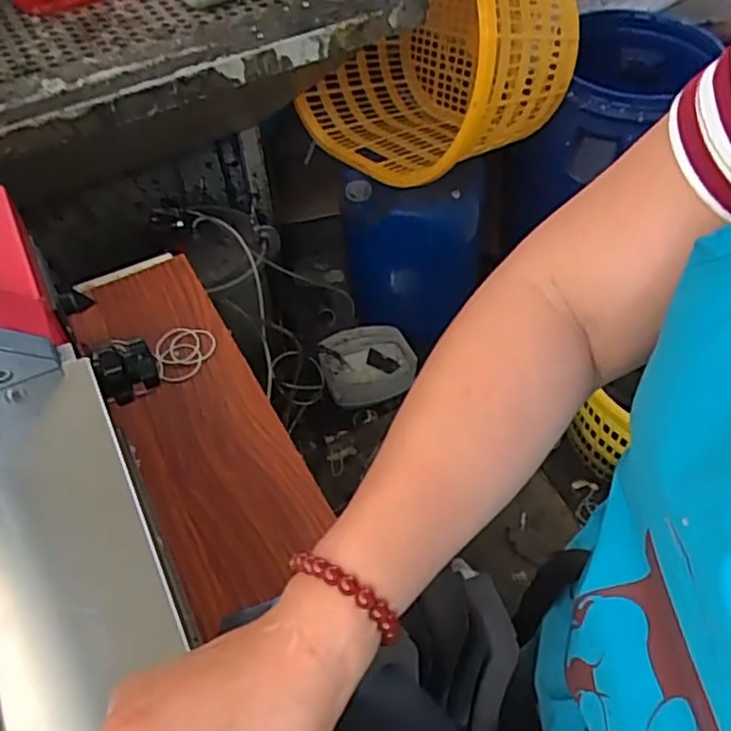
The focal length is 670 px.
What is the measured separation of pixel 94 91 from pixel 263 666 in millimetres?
788

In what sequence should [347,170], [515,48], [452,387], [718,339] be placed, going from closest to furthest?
[718,339] < [452,387] < [515,48] < [347,170]

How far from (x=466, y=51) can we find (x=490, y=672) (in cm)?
123.4

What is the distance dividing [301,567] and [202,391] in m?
0.397

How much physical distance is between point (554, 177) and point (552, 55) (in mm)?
243

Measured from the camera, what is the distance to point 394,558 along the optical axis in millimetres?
275

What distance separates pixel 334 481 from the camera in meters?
1.375

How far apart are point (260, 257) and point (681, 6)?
43.37 inches

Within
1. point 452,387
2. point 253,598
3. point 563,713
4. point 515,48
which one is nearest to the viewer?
point 452,387

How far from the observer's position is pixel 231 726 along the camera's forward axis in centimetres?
23.8

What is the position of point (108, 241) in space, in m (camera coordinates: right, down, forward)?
(-0.537, -0.258, 1.406)

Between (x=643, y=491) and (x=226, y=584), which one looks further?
(x=226, y=584)

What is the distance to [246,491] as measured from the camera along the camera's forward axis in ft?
1.952

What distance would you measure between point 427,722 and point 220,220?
103.8cm

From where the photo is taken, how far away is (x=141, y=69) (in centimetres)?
85.4

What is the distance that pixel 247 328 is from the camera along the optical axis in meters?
1.313

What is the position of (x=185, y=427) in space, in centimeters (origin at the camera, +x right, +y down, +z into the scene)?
(-16.7, 5.7, 62.3)

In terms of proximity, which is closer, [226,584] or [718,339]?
[718,339]

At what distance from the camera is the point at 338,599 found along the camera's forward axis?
0.264 m

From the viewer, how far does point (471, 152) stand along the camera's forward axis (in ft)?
3.972

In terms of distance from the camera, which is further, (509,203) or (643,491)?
(509,203)

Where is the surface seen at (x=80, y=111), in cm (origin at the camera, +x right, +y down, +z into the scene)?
(-34.1, -30.5, 80.7)

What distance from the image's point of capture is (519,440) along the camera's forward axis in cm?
31.1
